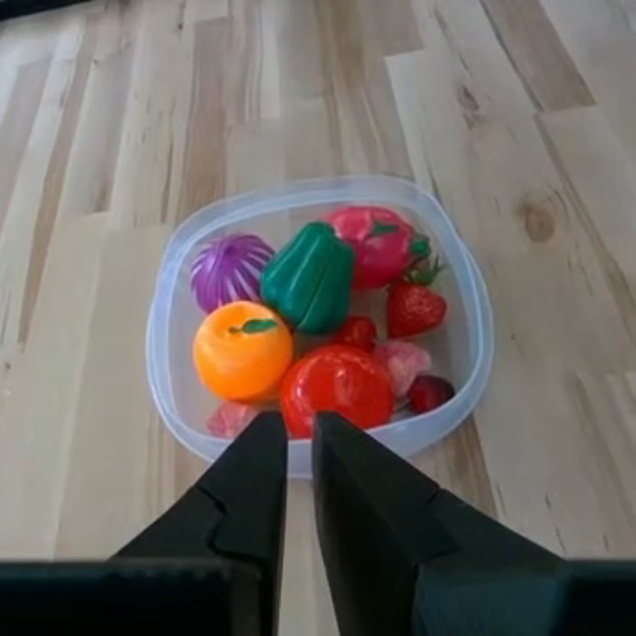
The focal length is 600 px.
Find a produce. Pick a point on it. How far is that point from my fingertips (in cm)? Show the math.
Where the fingertips would meet: at (310, 443), depth ~ 11.0 cm
Produce: at (313, 315), depth ~ 30.3 cm
Ahead = object depth - fingertip depth = 30.3 - 11.0 = 19.3 cm
Right of the fingertips ~ 2.0 cm
Down from the fingertips ~ -3.1 cm
Straight-line distance = sqrt(ahead**2 + right**2 + down**2) = sqrt(19.3**2 + 2.0**2 + (-3.1)**2) = 19.6 cm
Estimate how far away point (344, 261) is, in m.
0.308
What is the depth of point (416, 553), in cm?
6.0
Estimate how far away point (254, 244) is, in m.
0.338
